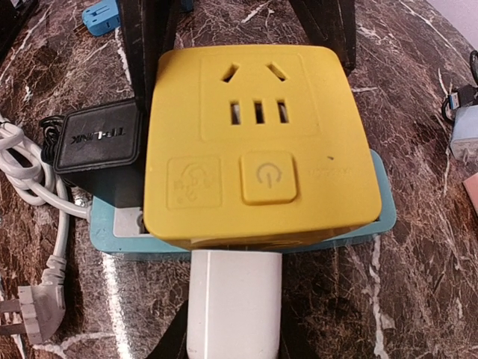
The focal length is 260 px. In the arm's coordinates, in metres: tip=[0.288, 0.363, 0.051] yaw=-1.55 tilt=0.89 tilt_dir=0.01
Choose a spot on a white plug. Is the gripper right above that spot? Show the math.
White plug: at (234, 299)
Spot straight below the gripper: (232, 310)
Error right in the picture ≈ 0.001 m
Error up in the picture ≈ 0.005 m
Picture right, in the arm's axes = (cos(yaw), sin(yaw)) = (cos(-1.55), sin(-1.55)) = (0.021, -1.000)
Picture up, in the arm's axes = (-sin(yaw), cos(yaw)) = (1.000, 0.021)
Move = error right × picture right + error up × picture up = 0.001 × (0.021, -1.000) + 0.005 × (1.000, 0.021) = (0.005, -0.001) m
Target = tip + move = (0.288, 0.363) + (0.005, -0.001) = (0.293, 0.362) m
Length of the move = √(0.005² + (-0.001)²) = 0.005 m
Lined up (within 0.02 m)? 0.005 < 0.02, so yes
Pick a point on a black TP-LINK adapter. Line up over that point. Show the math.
Black TP-LINK adapter: at (100, 138)
Spot straight below the gripper: (232, 310)
Error right in the picture ≈ -0.044 m
Error up in the picture ≈ 0.053 m
Picture right, in the arm's axes = (cos(yaw), sin(yaw)) = (cos(-1.55), sin(-1.55)) = (0.021, -1.000)
Picture up, in the arm's axes = (-sin(yaw), cos(yaw)) = (1.000, 0.021)
Move = error right × picture right + error up × picture up = -0.044 × (0.021, -1.000) + 0.053 × (1.000, 0.021) = (0.052, 0.045) m
Target = tip + move = (0.288, 0.363) + (0.052, 0.045) = (0.340, 0.408) m
Length of the move = √(0.052² + 0.045²) = 0.069 m
Lined up before moving (within 0.02 m)? 0.069 ≥ 0.02, so no
